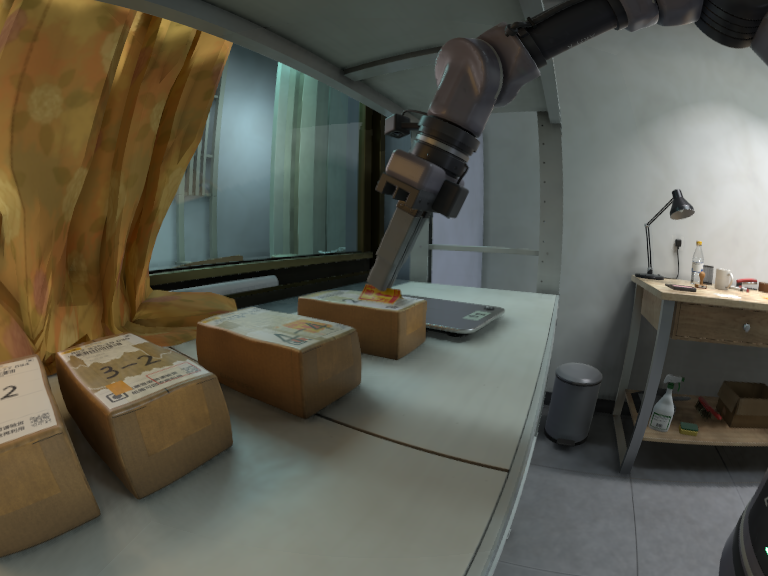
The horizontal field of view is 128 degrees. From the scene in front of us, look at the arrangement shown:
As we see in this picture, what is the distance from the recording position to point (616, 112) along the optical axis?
1.452 meters

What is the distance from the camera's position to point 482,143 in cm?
187.5

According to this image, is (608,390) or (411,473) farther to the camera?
(608,390)

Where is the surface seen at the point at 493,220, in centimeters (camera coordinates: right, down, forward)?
(64.4, -39.7, 192.9)

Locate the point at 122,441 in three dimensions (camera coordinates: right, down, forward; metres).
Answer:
(-0.129, 0.075, 0.123)

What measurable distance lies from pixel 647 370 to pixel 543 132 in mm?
1633

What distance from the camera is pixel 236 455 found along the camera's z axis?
0.188 meters

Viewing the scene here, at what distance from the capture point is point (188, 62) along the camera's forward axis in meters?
0.418

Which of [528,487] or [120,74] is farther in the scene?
[528,487]

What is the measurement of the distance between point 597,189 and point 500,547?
1.792 meters

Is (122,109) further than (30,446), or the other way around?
(122,109)

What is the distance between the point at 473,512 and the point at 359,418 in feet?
0.394

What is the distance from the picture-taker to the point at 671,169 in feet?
4.417

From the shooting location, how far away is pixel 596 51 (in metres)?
1.421

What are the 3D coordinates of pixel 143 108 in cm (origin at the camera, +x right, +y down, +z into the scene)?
(-32.9, -24.6, 34.6)

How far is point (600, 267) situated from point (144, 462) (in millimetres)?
2023

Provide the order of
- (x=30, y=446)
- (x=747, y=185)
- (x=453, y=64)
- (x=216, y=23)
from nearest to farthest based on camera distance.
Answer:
(x=30, y=446)
(x=453, y=64)
(x=216, y=23)
(x=747, y=185)

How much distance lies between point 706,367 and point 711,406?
0.870 ft

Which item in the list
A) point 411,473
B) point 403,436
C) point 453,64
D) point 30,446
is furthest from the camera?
point 453,64

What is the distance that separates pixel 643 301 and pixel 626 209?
1.670 ft

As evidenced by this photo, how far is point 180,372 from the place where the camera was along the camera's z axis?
0.177 metres

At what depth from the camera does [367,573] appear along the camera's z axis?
0.110 meters

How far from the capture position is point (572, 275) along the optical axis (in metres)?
1.737
